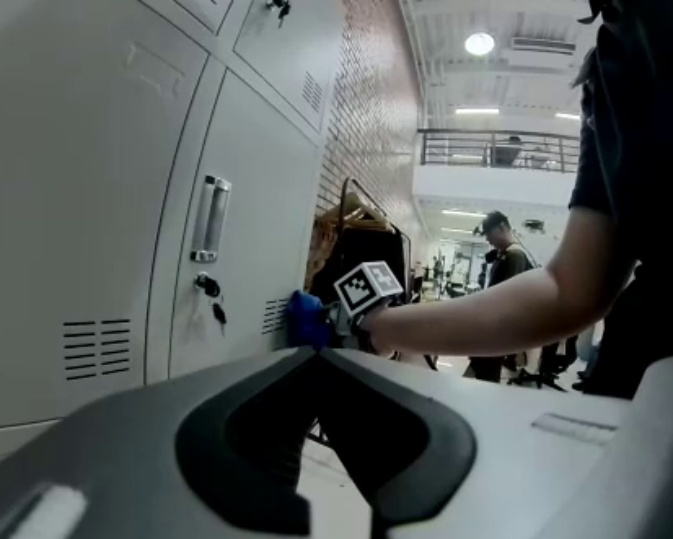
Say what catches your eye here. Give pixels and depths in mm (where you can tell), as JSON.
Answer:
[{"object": "vent", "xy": [96, 346], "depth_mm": 174}, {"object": "person", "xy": [499, 249]}]

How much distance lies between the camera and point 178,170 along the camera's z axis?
0.723ft

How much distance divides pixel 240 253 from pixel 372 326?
0.760 feet

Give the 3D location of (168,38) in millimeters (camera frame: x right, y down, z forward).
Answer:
(-177, -241, 156)

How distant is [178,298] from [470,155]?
5.608 meters

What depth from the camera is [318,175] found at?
0.500m

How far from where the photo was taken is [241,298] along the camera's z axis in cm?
35.3

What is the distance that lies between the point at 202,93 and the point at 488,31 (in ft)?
17.054

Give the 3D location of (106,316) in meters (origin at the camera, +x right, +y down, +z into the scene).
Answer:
(-0.216, 0.053, 0.180)

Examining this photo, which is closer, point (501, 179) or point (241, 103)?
point (241, 103)

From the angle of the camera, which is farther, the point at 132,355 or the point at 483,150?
the point at 483,150

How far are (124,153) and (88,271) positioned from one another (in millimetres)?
114

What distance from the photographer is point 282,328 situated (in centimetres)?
46.9

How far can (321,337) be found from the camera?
1.514 feet

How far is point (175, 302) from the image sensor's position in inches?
9.88

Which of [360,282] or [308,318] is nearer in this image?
[360,282]

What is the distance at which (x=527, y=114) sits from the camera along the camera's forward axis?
3.753 metres

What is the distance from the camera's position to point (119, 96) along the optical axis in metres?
0.141
